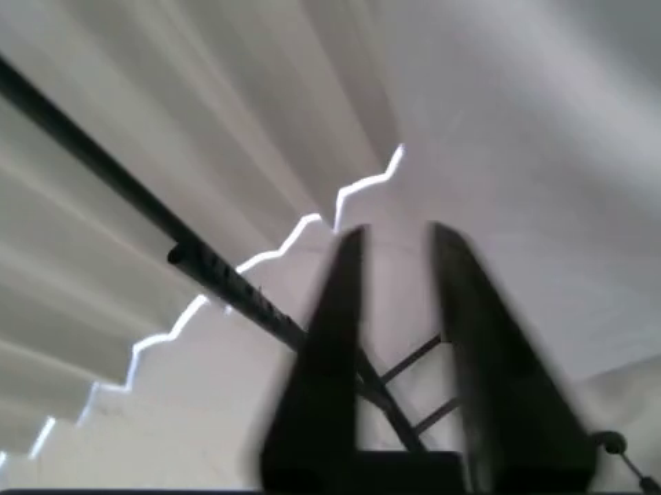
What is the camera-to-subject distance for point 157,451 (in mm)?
1237

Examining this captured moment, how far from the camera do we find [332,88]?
1.150 m

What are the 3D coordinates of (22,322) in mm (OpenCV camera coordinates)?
(-765, 188, 1152)

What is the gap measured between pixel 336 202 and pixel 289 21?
1.805ft

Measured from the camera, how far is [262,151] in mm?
1176

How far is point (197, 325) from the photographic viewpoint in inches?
56.23

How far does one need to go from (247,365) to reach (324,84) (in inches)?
31.14

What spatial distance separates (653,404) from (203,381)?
1114mm

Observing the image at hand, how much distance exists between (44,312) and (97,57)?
67.0 centimetres

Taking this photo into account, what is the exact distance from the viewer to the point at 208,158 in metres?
1.134

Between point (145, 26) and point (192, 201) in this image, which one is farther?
point (192, 201)

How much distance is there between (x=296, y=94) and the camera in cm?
111.3

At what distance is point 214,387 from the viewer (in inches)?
50.30

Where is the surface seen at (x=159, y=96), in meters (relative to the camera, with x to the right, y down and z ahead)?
(-0.369, -0.327, 0.988)

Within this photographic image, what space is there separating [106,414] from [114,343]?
225mm

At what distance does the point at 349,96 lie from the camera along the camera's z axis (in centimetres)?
118.5

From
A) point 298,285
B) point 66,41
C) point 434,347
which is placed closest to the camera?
point 66,41

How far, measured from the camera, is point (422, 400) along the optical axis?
3.382ft

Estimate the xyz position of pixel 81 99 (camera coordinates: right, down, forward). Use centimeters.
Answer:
(-49.7, -29.8, 92.3)

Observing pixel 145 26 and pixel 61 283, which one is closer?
pixel 145 26

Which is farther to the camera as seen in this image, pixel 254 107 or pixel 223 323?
pixel 223 323

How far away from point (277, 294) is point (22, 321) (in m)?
0.642

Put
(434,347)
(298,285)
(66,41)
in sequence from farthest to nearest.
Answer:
(298,285) > (434,347) > (66,41)
